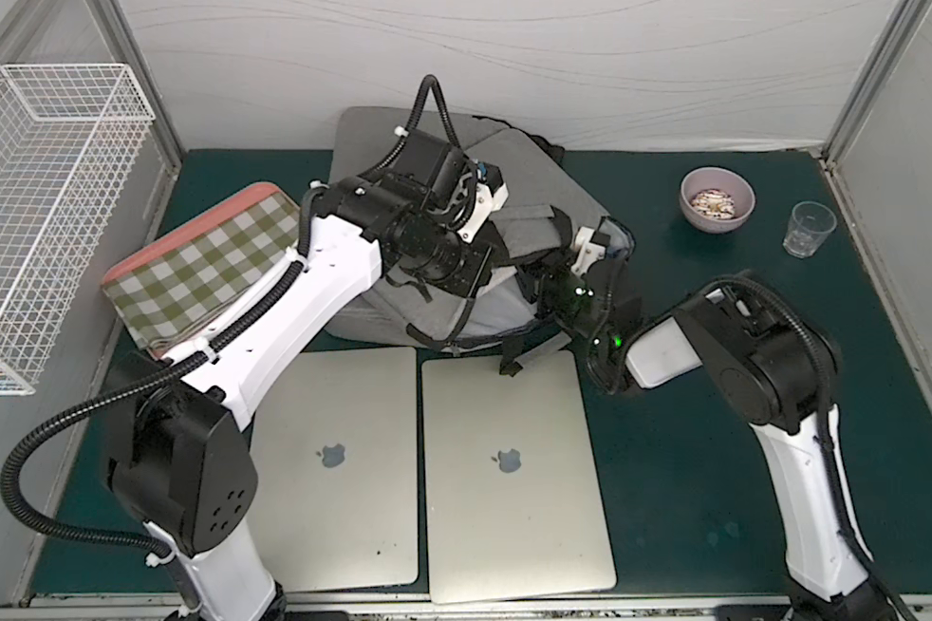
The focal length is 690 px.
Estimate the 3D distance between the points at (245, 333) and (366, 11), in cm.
68.9
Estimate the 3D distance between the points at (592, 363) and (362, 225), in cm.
40.8
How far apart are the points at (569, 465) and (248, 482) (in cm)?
49.3
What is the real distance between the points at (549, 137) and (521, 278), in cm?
36.6
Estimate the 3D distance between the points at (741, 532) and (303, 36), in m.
0.91
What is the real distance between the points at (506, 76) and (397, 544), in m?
0.71
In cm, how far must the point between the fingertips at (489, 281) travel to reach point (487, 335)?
11.8
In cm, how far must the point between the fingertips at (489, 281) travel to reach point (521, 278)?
13.1
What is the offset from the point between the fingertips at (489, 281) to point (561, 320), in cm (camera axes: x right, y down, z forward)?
9.6, 5.9, 8.0
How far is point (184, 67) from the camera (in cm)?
111.8
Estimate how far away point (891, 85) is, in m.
1.12
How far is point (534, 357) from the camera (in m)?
0.94
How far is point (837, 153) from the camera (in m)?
1.25
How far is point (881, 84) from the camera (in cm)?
113.0
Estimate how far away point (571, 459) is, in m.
0.88
